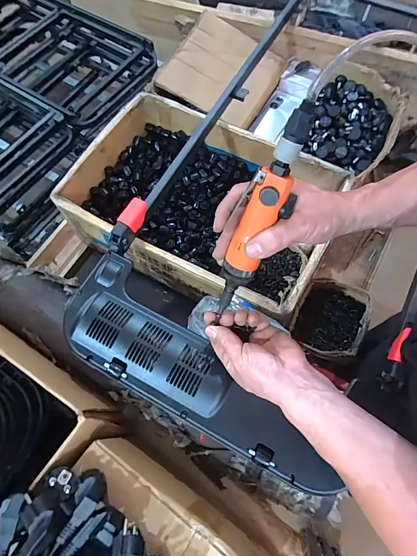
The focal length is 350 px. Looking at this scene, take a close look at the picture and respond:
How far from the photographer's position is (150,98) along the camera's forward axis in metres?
0.801

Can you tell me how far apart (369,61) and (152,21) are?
0.632m

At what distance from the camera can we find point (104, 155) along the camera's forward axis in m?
0.784

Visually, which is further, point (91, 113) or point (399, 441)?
point (91, 113)

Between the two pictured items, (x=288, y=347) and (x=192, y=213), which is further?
(x=192, y=213)

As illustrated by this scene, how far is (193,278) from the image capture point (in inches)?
25.89

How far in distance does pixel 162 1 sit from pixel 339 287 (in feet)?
2.952

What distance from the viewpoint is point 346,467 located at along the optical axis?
379 millimetres

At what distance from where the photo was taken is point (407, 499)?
13.49 inches

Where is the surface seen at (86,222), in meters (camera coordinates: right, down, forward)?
(-0.238, -0.107, 0.691)

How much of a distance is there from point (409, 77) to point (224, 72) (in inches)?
17.99

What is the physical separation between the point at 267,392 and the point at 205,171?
0.571m

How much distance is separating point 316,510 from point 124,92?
1.532m

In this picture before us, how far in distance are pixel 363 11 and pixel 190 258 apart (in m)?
0.731

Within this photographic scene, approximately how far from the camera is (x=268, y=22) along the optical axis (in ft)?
3.088

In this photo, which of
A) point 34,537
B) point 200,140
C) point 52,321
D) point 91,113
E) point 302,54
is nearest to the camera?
point 34,537

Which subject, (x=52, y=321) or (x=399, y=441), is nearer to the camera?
(x=399, y=441)

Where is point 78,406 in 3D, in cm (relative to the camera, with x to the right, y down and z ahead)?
(-17.0, 16.8, 46.4)

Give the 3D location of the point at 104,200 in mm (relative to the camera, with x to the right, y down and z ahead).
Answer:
(-230, -170, 783)

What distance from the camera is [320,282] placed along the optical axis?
0.765 metres

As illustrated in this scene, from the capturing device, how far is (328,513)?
19.42 inches

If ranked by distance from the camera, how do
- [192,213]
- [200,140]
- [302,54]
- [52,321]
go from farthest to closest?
1. [302,54]
2. [192,213]
3. [200,140]
4. [52,321]

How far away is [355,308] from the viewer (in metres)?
0.749
